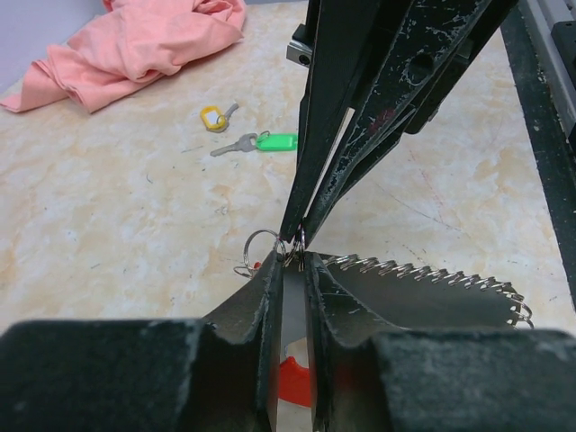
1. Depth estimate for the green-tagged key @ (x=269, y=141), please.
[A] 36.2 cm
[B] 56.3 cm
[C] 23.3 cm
[A] 36.2 cm
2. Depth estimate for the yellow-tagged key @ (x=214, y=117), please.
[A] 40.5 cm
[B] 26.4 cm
[A] 40.5 cm
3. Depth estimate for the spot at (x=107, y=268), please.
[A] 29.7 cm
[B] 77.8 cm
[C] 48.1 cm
[A] 29.7 cm
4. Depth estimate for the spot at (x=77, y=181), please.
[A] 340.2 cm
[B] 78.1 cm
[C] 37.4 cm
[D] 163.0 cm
[C] 37.4 cm
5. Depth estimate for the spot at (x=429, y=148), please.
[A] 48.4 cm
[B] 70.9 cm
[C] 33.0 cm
[C] 33.0 cm
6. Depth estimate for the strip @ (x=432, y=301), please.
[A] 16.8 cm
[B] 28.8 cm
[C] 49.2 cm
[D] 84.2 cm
[A] 16.8 cm
